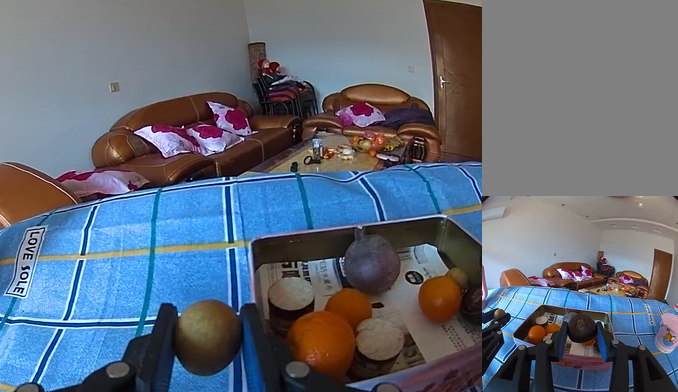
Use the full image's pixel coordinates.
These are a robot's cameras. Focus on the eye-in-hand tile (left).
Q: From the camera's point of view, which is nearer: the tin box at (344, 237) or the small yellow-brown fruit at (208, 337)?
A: Should be the small yellow-brown fruit.
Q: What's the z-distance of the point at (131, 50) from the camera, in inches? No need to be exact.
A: Roughly 100 in from the viewpoint.
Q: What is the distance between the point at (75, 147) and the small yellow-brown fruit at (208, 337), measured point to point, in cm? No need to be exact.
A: 252 cm or so.
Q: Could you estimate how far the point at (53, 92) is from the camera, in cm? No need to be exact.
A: 195 cm or so.
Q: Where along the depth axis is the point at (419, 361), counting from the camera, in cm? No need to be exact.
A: Close to 15 cm.
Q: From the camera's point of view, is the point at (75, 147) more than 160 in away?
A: No
